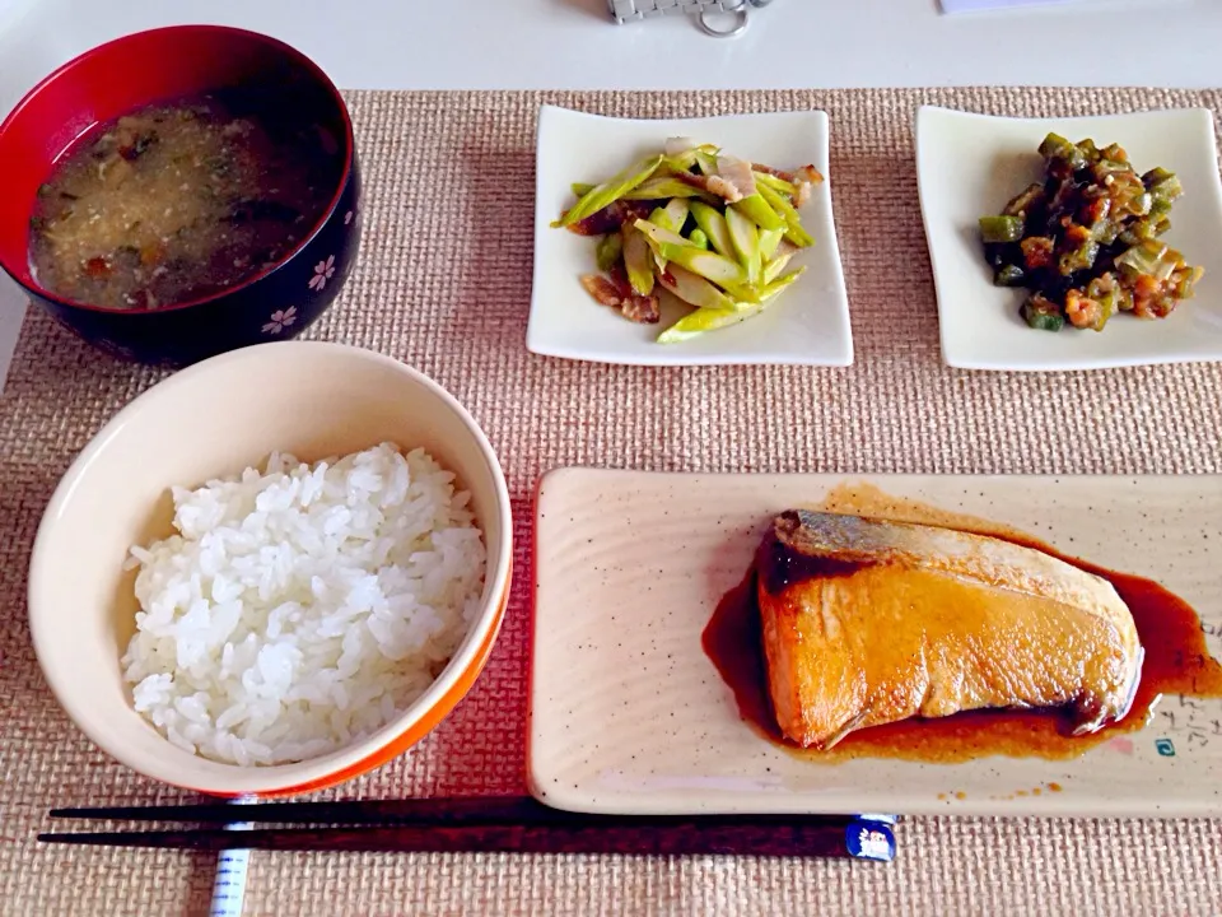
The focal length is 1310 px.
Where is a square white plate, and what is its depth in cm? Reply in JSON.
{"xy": [574, 256], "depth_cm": 41.9}
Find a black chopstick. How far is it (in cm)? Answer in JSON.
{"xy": [477, 828], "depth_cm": 34.0}
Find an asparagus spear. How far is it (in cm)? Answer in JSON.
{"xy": [722, 315], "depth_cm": 40.3}
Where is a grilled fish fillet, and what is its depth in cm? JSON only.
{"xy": [933, 629], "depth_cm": 35.0}
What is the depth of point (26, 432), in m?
0.398
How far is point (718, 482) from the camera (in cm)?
38.1
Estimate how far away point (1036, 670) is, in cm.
35.0
